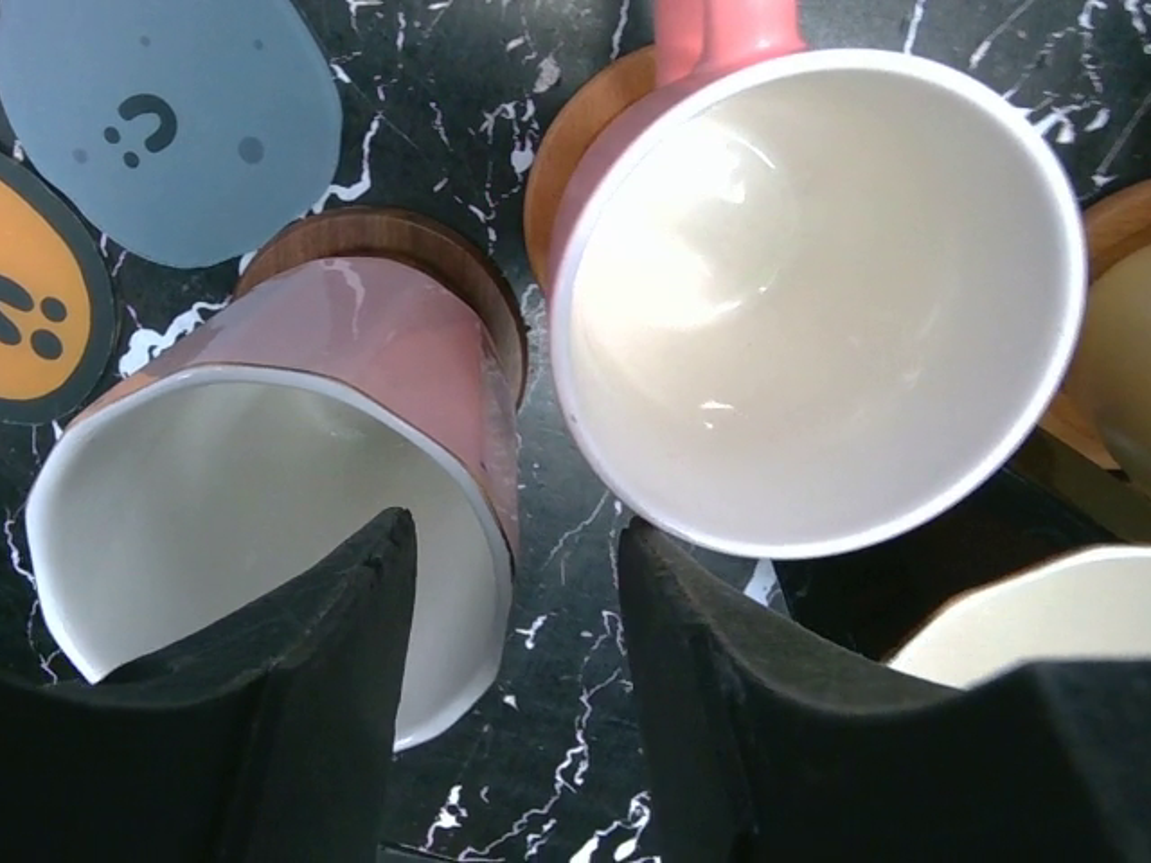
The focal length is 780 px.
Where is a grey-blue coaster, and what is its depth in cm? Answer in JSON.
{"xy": [166, 94], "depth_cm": 20.5}
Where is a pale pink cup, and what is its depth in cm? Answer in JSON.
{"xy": [817, 261], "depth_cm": 18.5}
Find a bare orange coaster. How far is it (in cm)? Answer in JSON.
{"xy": [563, 139], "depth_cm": 20.5}
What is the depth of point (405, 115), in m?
0.208
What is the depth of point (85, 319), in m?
0.233
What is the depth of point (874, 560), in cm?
16.3
